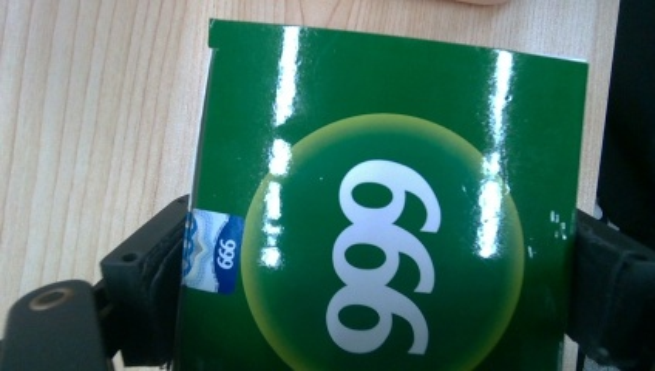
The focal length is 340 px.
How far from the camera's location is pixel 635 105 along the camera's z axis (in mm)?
192

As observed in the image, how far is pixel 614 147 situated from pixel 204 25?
24.3 centimetres

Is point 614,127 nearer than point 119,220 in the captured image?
No

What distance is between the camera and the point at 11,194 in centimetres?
14.4

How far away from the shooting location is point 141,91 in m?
0.145

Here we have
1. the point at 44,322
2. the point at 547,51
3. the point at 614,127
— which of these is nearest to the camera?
the point at 44,322

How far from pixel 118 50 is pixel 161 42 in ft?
0.064

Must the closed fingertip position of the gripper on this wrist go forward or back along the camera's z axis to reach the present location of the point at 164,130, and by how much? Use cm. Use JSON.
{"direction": "forward", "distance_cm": 3.1}

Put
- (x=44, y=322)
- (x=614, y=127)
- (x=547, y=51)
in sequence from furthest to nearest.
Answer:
(x=614, y=127) > (x=547, y=51) > (x=44, y=322)

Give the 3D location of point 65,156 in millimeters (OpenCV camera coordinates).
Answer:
(-114, -13, 145)

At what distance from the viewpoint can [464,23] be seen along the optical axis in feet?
0.472

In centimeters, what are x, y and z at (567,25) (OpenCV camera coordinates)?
(10.3, -6.9, 14.3)

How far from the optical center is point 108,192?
144 millimetres

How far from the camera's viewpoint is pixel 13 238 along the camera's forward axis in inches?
5.66

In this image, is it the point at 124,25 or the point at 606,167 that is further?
the point at 606,167

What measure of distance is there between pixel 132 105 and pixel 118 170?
2.9 cm

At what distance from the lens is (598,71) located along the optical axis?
0.142 metres

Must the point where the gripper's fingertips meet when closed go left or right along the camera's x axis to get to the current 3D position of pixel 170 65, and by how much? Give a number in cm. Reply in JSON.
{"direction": "left", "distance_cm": 7.8}

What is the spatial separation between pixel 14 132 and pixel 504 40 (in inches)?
8.51

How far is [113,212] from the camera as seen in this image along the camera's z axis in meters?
0.144

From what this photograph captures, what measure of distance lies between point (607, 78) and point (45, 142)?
244 mm

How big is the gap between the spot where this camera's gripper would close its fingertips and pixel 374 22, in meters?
0.085

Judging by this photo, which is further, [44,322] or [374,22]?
[374,22]

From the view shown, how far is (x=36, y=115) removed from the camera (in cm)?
14.5

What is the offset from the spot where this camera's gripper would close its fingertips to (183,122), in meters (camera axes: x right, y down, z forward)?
(-0.072, -0.035, 0.031)

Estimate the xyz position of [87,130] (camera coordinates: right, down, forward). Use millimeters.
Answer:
(-105, -24, 145)
